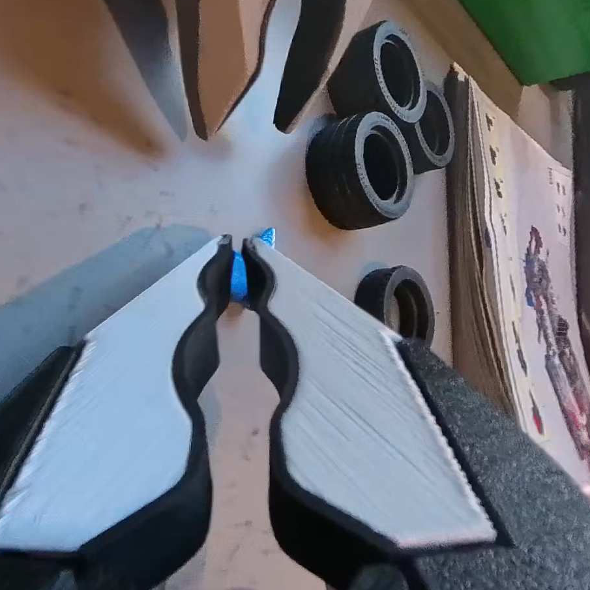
> does the camera sit more than 200 mm from point (273, 259)
Write 1 for yes and 0 for no.
0
> please estimate depth for point (20, 235)
About 121 mm.
> nearer the camera? point (420, 177) or point (532, 120)
Point (420, 177).
> I'd like the distance from the camera to point (472, 244).
About 282 mm.
> How far does point (403, 487) lie from the point of view of this shot?
About 72 mm.
> If you measured straight from point (532, 120) to point (206, 411) with a ruler, what would you get?
About 364 mm.
